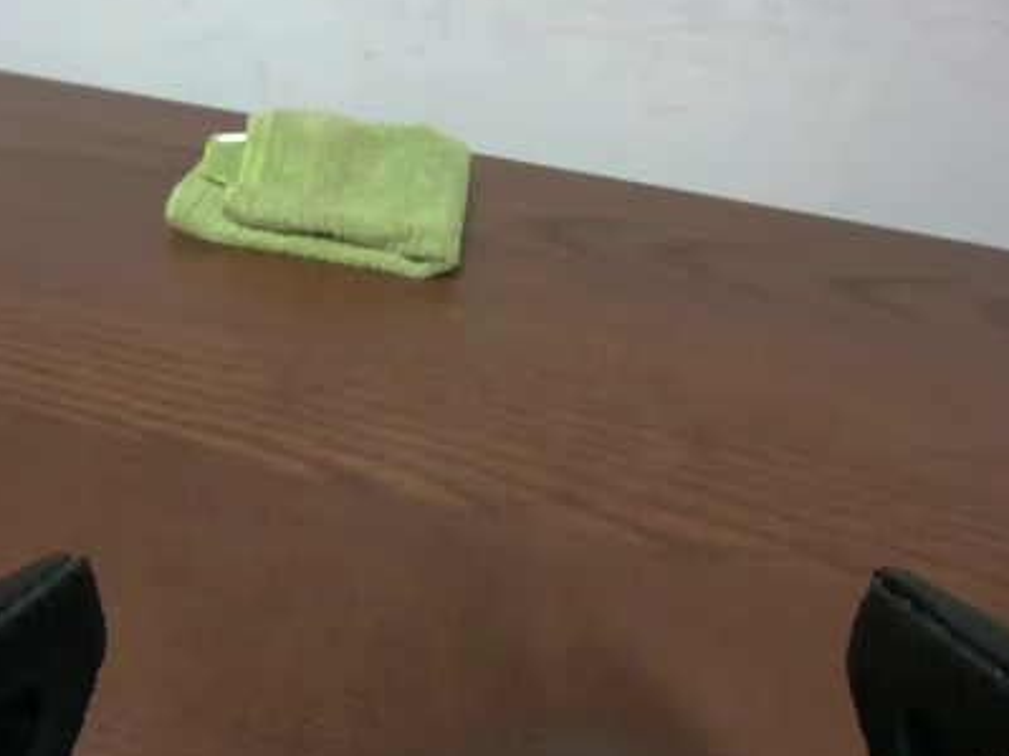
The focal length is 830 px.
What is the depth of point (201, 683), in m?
0.253
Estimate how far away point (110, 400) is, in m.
0.353
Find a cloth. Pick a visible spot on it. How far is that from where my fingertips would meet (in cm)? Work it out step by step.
Where the fingertips would meet: pixel (464, 605), depth ≈ 9.5 cm
Cloth: pixel (340, 188), depth ≈ 48.2 cm
Forward = object depth − fingertip depth = 48.2 − 9.5 = 38.7 cm
Right of the fingertips ≈ -7.7 cm
Down from the fingertips ≈ -10.7 cm
Total distance = √(forward² + right² + down²) = √(38.7² + (-7.7)² + (-10.7)²) = 40.9 cm
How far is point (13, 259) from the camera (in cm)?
43.4
